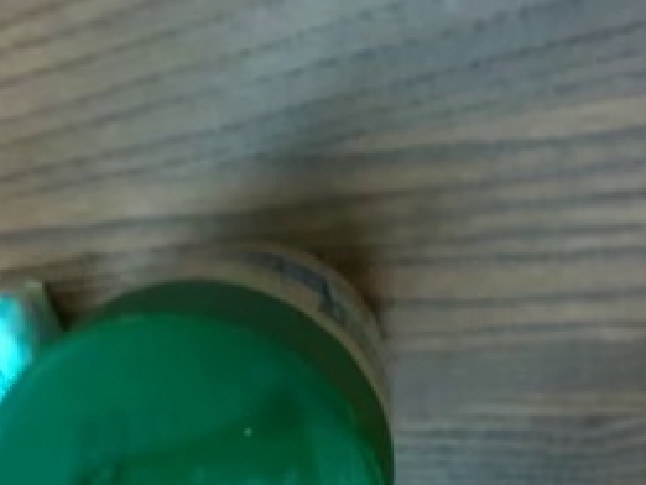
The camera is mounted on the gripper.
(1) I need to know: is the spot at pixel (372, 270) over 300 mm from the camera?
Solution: Nope.
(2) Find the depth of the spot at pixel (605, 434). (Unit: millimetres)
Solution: 200 mm.
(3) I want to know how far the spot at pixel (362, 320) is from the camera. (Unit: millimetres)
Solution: 177 mm.
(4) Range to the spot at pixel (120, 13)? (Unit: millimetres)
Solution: 193 mm.
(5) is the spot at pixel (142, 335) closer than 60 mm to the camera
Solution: Nope.
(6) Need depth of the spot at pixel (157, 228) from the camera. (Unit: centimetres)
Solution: 19.9 cm.
